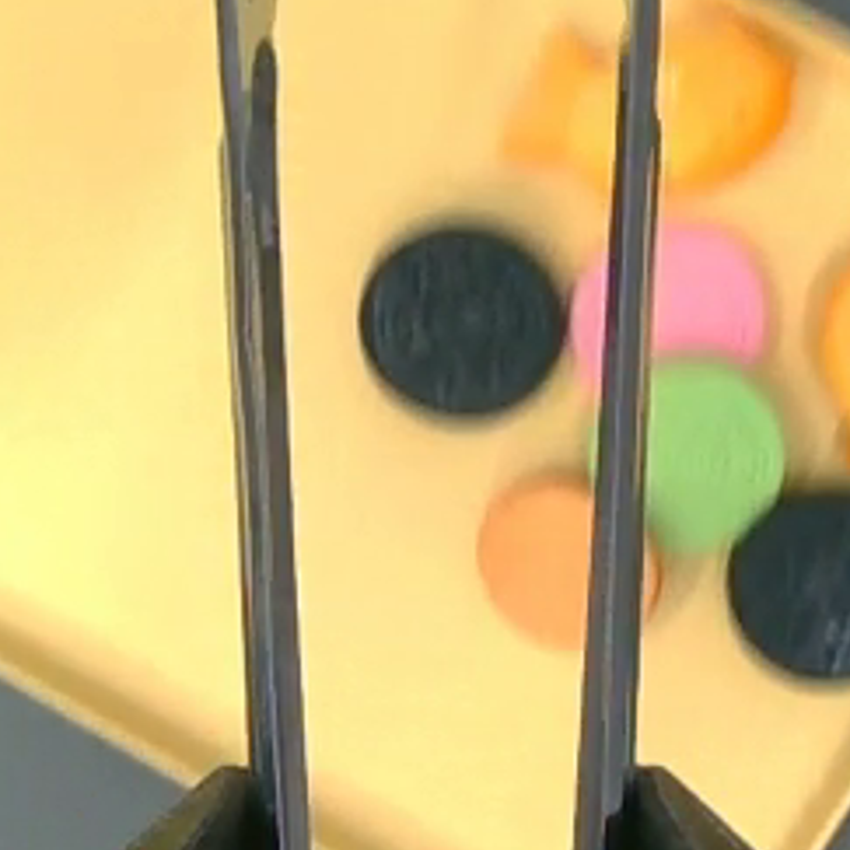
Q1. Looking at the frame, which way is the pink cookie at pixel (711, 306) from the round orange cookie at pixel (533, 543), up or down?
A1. Up.

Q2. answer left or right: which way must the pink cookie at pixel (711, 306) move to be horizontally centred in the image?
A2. Left.

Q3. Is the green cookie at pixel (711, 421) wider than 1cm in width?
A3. Yes.

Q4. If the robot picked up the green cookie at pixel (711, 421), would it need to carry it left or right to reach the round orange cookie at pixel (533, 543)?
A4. Left.

